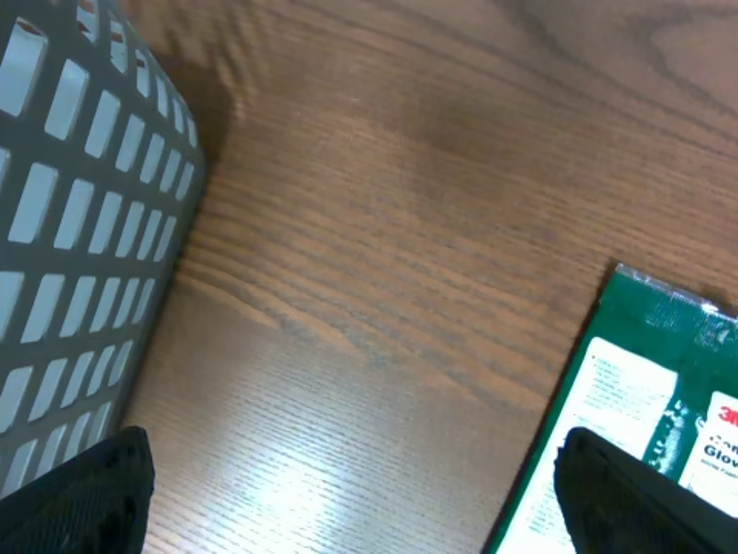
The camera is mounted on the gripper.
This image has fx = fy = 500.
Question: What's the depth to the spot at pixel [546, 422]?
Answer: Around 11.8 in.

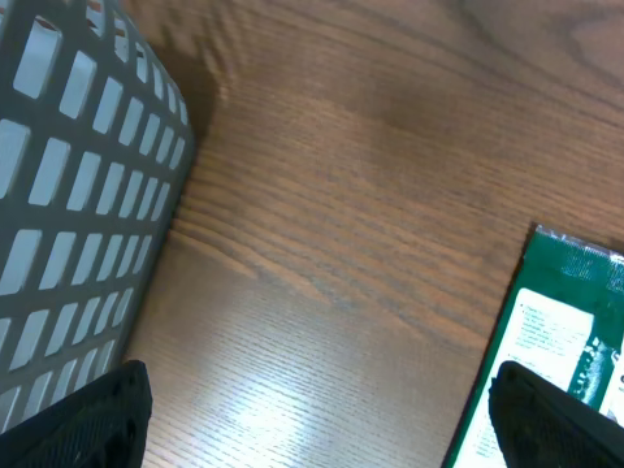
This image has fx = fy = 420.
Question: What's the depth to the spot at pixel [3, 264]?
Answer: Around 6.1 in.

